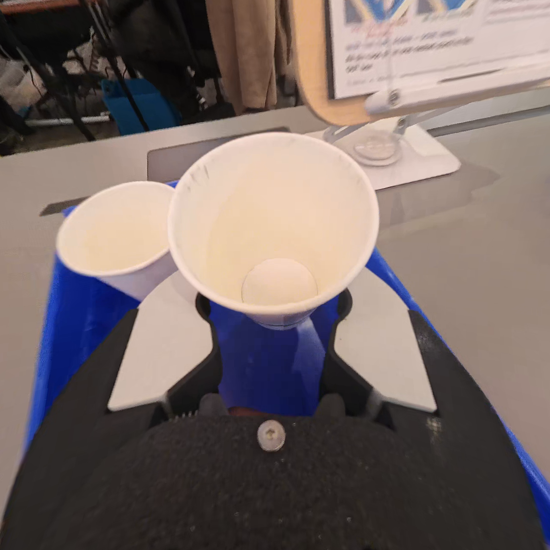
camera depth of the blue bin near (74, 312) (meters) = 0.157
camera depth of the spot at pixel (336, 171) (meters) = 0.108
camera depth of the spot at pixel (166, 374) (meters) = 0.065
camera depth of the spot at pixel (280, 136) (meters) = 0.111
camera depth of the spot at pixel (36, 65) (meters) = 0.754
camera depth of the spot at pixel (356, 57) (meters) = 0.193
